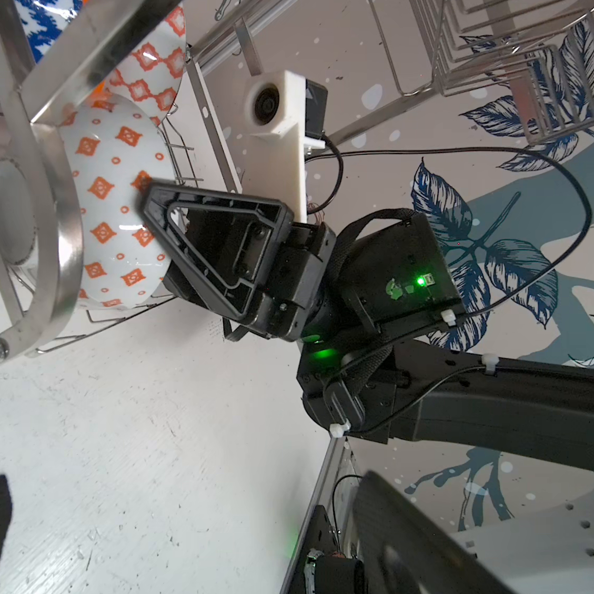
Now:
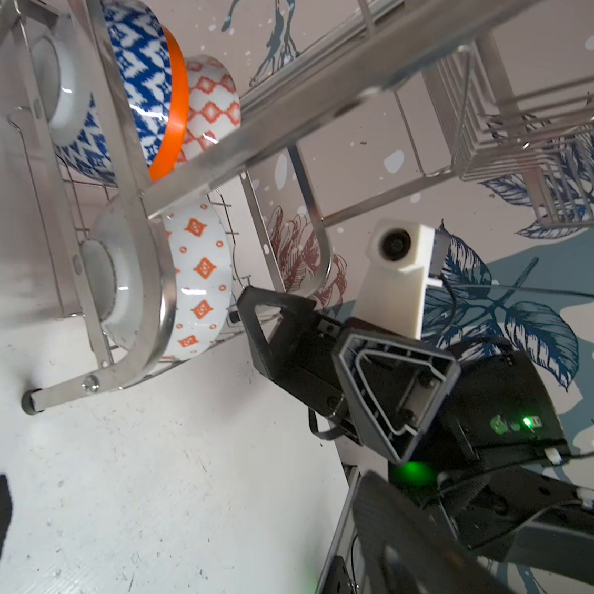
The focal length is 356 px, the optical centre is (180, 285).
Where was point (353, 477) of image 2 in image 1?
[335, 428]
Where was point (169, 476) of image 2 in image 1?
[132, 445]
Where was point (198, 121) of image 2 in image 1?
hidden
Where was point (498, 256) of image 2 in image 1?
[479, 193]
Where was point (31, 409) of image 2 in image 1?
out of view
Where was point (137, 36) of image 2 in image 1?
out of view
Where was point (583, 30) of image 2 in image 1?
out of view
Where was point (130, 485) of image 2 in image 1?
[84, 458]
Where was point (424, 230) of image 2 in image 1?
moved
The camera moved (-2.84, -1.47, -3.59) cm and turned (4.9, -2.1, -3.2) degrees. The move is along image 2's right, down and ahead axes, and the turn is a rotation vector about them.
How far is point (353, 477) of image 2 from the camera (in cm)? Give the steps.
In image 1: (335, 428)
Lens distortion: small, but non-square pixels can throw off triangulation
Estimated depth ≈ 68.8 cm
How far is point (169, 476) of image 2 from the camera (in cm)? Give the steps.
In image 1: (132, 445)
Lens distortion: small, but non-square pixels can throw off triangulation
Estimated depth ≈ 33.0 cm
